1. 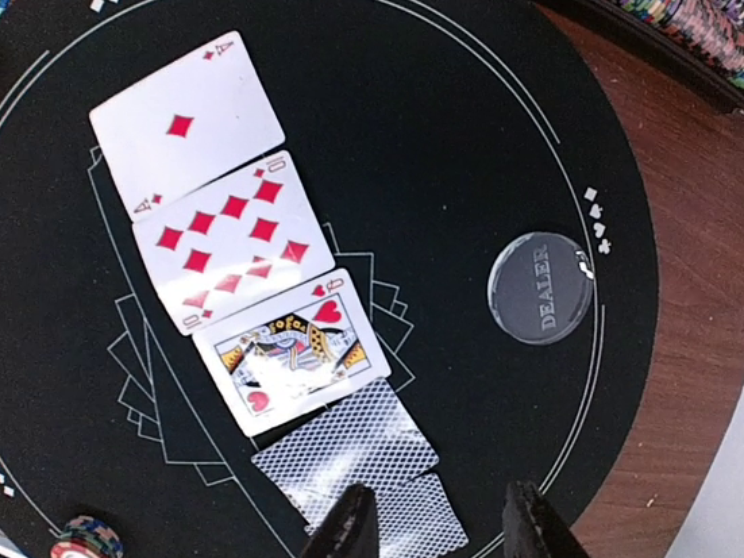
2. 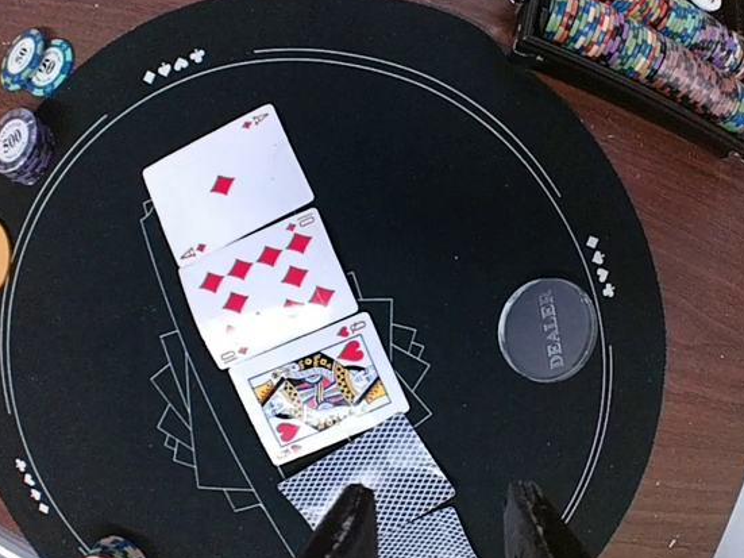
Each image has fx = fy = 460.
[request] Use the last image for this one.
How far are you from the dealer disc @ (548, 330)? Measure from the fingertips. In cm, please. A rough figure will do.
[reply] 18
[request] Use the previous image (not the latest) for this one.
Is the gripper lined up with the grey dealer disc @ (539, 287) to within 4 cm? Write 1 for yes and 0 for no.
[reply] 0
